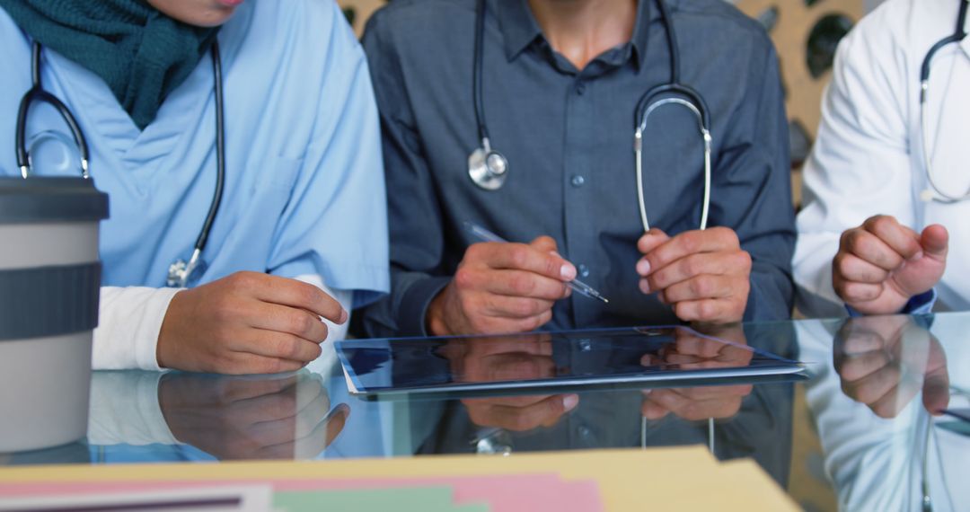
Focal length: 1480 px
Q: What is the maximum extent of the digital tablet?
A: roughly 0.246 meters
Q: Report the depth value at the digital tablet.
A: roughly 0.791 meters
